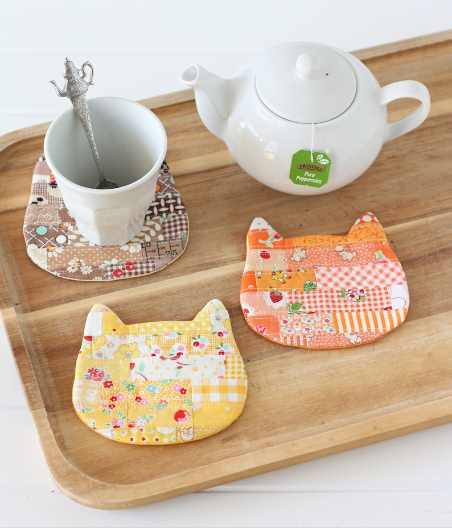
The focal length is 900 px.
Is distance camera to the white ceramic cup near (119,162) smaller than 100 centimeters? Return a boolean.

true

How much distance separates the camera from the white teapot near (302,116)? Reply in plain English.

About 64.0 centimeters.

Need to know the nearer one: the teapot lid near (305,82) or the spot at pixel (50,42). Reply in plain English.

The teapot lid near (305,82), it seems.

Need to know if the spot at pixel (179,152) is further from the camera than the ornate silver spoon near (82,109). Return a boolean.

true

